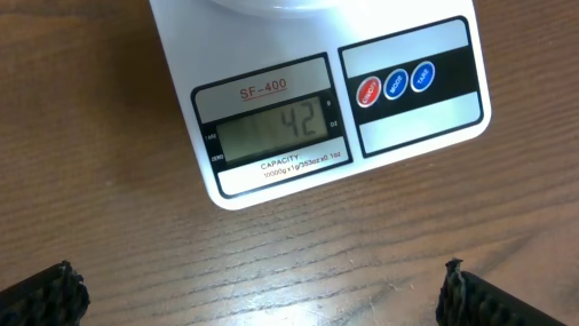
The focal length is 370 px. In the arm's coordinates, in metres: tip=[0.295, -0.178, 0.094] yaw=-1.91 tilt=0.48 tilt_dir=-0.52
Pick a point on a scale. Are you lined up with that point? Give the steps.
Scale: pixel (326, 63)
Spot straight below the gripper: (244, 228)
Error right in the image ~ 0.037 m
Error up in the image ~ 0.082 m
Image right, in the arm's axes = (cos(yaw), sin(yaw)) = (cos(-1.91), sin(-1.91)) = (-0.333, -0.943)
Image up, in the arm's axes = (-sin(yaw), cos(yaw)) = (0.943, -0.333)
Move = error right * image right + error up * image up = 0.037 * (-0.333, -0.943) + 0.082 * (0.943, -0.333) = (0.065, -0.062) m
Target = tip + move = (0.295, -0.178) + (0.065, -0.062) = (0.360, -0.240) m
Distance to move = sqrt(0.065**2 + (-0.062)**2) = 0.090 m
Lined up (within 0.02 m)? 0.090 >= 0.02, so no
